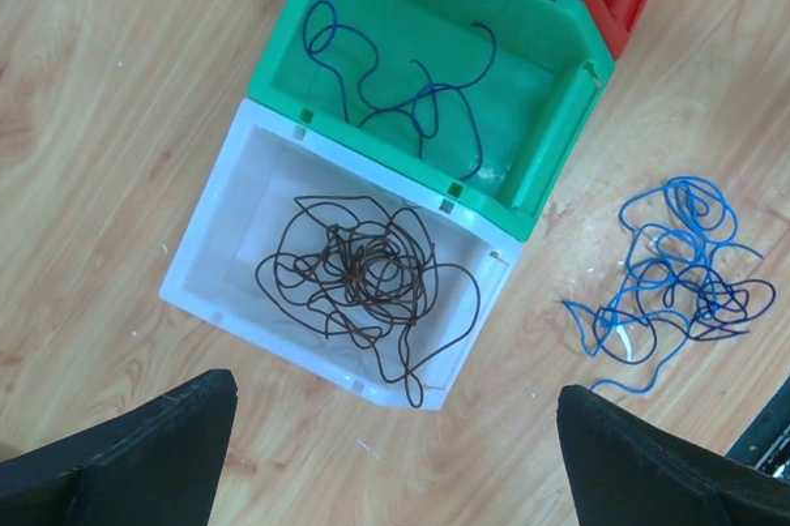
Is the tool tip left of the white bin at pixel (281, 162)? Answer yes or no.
no
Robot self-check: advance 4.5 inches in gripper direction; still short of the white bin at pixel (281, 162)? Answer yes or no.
yes
